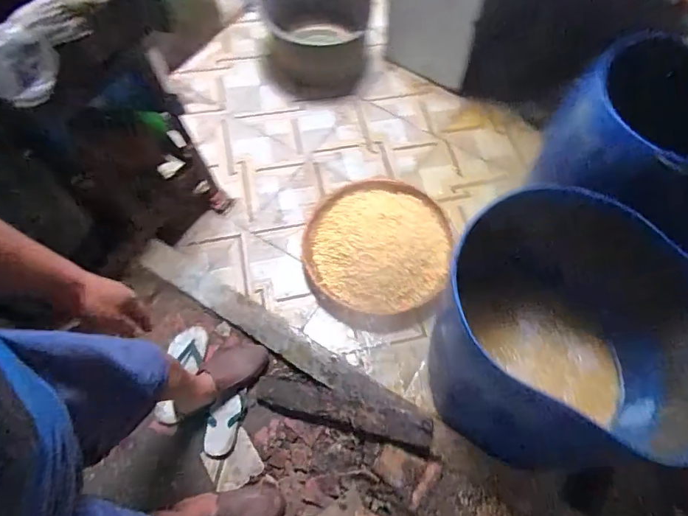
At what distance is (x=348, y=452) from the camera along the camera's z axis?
1190 mm

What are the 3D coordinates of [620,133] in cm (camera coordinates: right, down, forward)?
(63.7, -28.8, 95.9)

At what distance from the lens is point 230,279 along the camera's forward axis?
1595 millimetres

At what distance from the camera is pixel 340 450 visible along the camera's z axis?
1.199 metres

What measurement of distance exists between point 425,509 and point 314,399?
1.312 feet

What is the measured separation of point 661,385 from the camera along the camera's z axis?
110.1cm

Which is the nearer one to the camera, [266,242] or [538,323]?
[538,323]

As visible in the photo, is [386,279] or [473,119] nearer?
[386,279]

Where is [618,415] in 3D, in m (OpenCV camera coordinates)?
(0.754, 0.433, 1.145)

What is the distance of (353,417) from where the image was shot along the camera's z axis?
1182mm

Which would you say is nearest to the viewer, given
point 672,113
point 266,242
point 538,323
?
point 672,113

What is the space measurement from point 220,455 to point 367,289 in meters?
0.655

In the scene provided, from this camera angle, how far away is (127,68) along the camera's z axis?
1177 millimetres

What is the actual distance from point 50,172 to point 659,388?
1.800 metres

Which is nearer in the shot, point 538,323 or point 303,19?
point 538,323

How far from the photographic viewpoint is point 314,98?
196.4 centimetres

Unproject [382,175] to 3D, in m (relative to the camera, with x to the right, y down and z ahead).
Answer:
(0.159, -0.336, 1.782)

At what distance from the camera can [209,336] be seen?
4.467ft

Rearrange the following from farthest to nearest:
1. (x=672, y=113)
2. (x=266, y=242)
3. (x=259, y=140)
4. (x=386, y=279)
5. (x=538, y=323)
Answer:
(x=259, y=140) → (x=266, y=242) → (x=386, y=279) → (x=538, y=323) → (x=672, y=113)

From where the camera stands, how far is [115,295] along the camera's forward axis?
24.25 inches

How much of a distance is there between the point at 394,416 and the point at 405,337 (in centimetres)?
35.0

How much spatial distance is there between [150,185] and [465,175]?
45.82 inches

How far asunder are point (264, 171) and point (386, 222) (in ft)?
1.887
